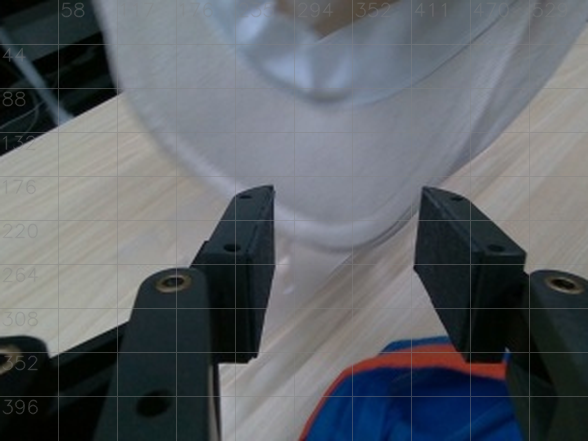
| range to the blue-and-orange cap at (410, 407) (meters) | 0.202 |
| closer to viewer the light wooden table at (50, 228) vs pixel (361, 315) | pixel (361, 315) |
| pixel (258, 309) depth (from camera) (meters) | 0.087 |
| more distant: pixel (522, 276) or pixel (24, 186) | pixel (24, 186) |
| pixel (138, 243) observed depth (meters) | 0.319 |
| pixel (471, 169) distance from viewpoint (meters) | 0.314 |
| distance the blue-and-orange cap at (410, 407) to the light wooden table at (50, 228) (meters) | 0.313 |
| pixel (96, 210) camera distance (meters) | 0.351 |
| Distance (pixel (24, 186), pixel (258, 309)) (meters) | 0.391 |
